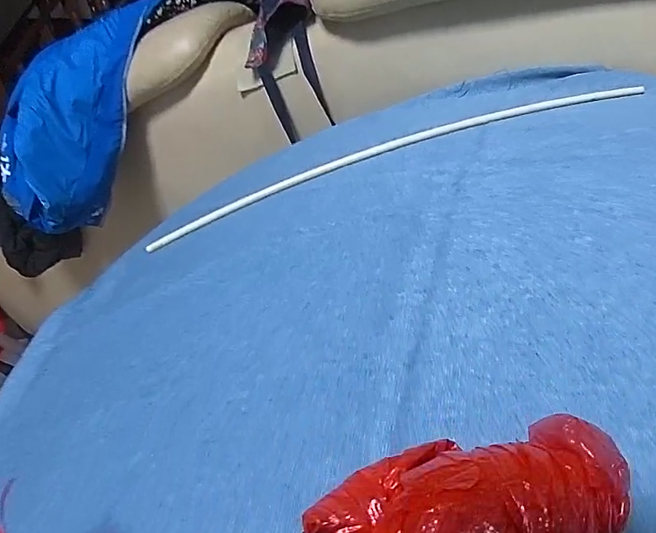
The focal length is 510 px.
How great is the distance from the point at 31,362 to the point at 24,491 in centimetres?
18.8

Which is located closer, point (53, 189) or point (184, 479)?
point (184, 479)

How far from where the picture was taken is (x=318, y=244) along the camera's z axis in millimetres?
387

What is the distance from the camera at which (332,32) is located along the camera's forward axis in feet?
2.193

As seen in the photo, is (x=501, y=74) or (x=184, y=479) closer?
(x=184, y=479)

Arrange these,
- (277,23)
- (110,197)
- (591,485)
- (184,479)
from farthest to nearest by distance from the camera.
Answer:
(110,197), (277,23), (184,479), (591,485)

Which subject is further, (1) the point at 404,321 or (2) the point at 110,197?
(2) the point at 110,197

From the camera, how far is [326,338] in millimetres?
285

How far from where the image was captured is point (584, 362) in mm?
200

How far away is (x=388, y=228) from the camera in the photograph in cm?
36.7

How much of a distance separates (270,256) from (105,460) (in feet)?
0.645

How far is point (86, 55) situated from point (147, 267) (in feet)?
1.776

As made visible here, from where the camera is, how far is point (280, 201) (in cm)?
49.9

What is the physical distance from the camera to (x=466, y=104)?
56.3 centimetres

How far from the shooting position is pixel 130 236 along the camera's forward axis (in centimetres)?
107.9

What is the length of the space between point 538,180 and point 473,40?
33.0 cm

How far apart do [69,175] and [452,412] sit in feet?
2.693

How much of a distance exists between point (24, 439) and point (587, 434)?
411 millimetres

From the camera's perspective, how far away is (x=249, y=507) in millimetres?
207

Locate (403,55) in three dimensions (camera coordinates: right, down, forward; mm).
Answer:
(83, -288, 644)

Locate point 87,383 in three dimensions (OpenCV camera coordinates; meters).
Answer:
(-0.197, 0.078, 0.370)

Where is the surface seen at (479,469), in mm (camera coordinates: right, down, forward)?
(32, 43, 99)

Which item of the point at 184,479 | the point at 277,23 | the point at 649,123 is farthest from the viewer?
the point at 277,23
